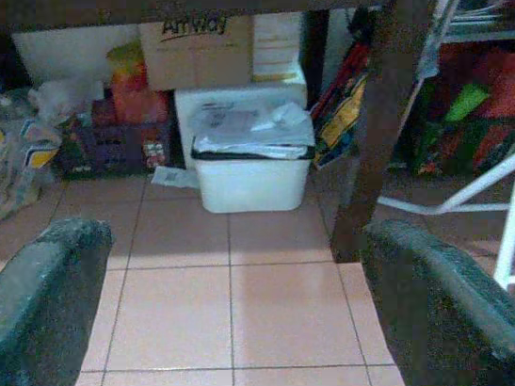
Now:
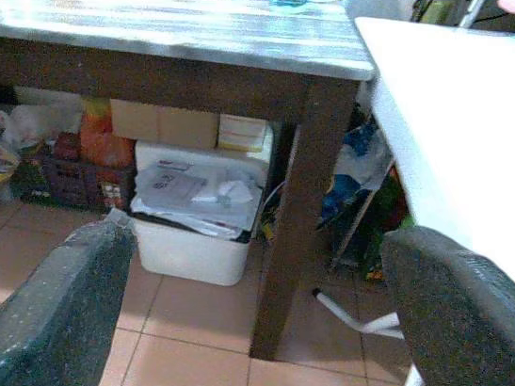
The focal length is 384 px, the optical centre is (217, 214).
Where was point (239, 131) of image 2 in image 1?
[272, 59]
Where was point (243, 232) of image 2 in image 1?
[308, 148]
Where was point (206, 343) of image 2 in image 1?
[292, 260]
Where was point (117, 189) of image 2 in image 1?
[159, 146]
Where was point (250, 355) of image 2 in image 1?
[336, 261]
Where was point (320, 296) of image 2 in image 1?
[382, 197]
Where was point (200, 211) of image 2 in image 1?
[262, 138]
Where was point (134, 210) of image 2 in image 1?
[199, 151]
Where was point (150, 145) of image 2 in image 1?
[189, 91]
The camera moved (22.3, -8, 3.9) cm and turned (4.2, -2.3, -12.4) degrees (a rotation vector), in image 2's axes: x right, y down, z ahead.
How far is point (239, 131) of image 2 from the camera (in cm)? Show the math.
Match in image 1: (272, 59)
Lens distortion: small
Without the rotation = (272, 59) rotated by (-4.2, 2.3, 12.4) degrees = (315, 106)
Disparity in x = 315 - 239 = 76 px
Pixels from centre = 315 - 217 = 98 px
Depth = (focal length * move right - pixels from centre * move ahead) / disparity = (384 * 22.3 - 98 * 3.9) / 76 = (8563.2 - 382.2) / 76 = 8181 / 76 = 107.6 cm
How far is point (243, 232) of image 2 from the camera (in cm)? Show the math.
Match in image 1: (308, 148)
Lens distortion: small
Without the rotation = (308, 148) rotated by (-4.2, 2.3, 12.4) degrees = (333, 199)
Disparity in x = 333 - 243 = 90 px
Pixels from centre = 333 - 217 = 116 px
Depth = (focal length * move right - pixels from centre * move ahead) / disparity = (384 * 22.3 - 116 * 3.9) / 90 = (8563.2 - 452.4) / 90 = 8110.8 / 90 = 90.1 cm
